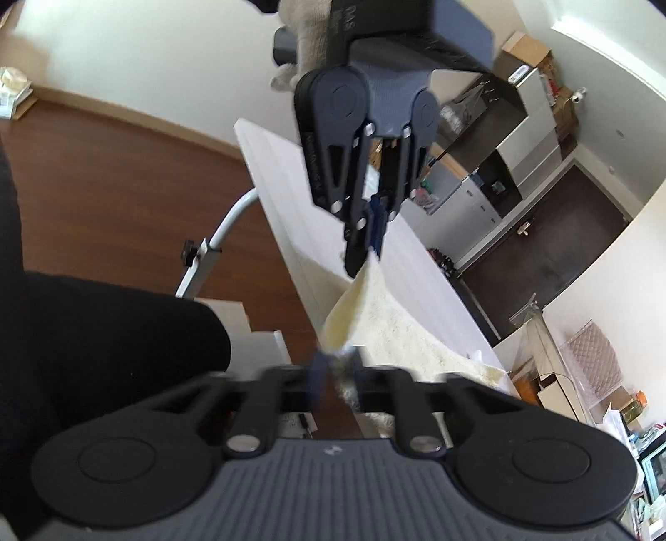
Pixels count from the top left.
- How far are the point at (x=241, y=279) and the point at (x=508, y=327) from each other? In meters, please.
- around 2.752 m
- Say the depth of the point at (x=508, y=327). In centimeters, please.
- around 279.6 cm
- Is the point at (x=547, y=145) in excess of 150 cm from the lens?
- yes
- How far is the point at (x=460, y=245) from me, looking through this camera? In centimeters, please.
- around 300.8 cm
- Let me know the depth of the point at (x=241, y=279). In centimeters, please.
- around 110.6 cm
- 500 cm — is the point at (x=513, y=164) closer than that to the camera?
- yes
